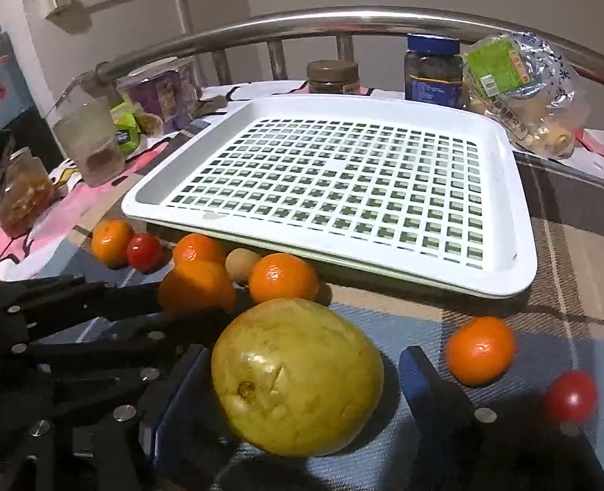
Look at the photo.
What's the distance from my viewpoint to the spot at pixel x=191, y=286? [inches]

6.2 inches.

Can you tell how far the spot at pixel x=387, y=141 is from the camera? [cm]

31.4 centimeters.

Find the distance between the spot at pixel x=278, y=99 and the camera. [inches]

15.0 inches.

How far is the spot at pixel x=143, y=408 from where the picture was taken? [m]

0.074 meters.

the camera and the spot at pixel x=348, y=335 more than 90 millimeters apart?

Yes.

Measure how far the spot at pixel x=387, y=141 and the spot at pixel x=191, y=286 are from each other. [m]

0.251 meters.

